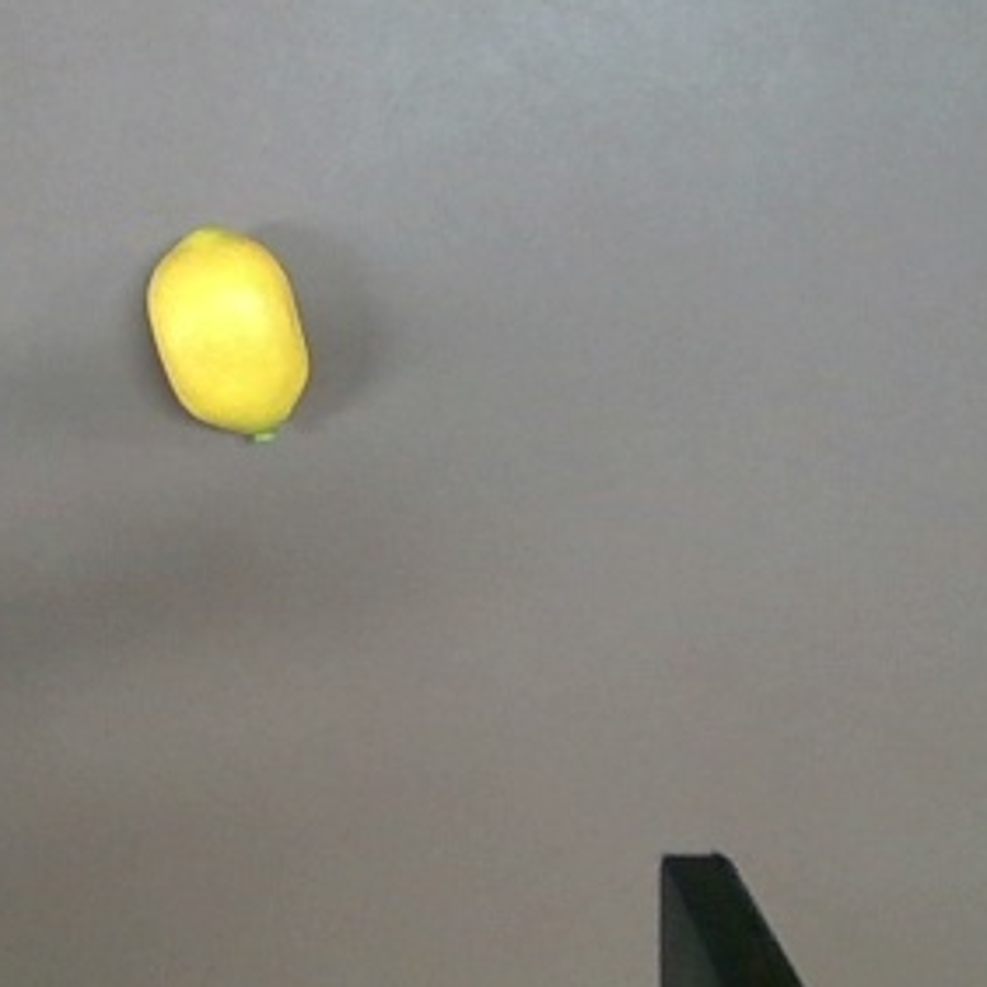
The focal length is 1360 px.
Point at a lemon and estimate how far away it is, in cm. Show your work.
Location: (218, 299)
Endpoints: (202, 229), (253, 436)
Size in pixels = √((253 - 202)² + (436 - 229)²) = 213 px
Physical size ≈ 8.6 cm
Depth = focal length × physical size / size in pixels = 1360 × 8.6 / 213 = 54.9 cm
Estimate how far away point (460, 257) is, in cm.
58.3
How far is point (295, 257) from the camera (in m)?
0.584
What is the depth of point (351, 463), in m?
0.599
